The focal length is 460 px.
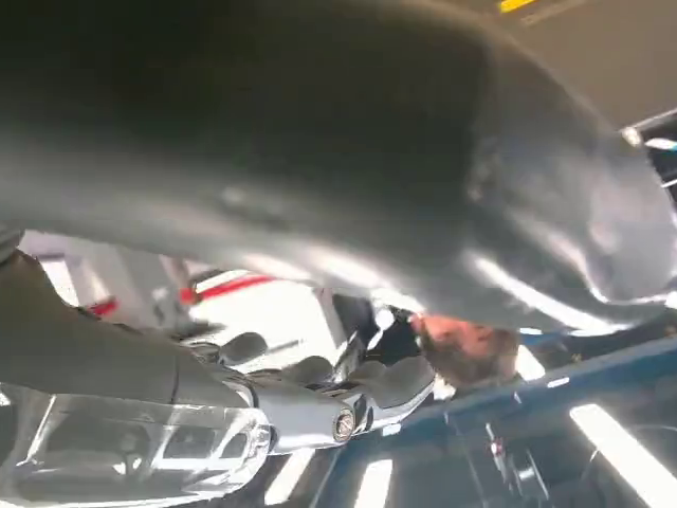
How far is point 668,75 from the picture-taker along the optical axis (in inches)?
12.73

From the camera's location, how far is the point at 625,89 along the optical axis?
328mm

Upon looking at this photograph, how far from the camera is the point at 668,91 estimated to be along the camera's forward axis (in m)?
0.320

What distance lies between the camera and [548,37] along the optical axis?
35.8 centimetres

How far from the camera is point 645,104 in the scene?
0.321 metres

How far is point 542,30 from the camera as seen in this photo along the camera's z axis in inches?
14.20
